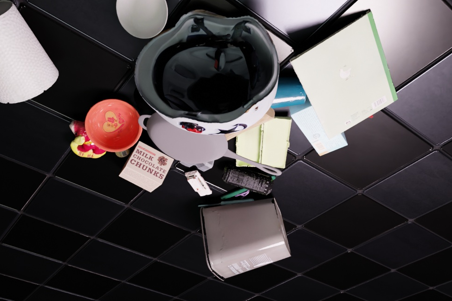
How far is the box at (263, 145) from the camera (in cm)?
108.2
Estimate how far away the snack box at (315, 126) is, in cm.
101.2
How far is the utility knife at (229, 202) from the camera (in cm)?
129.8
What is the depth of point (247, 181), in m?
1.14
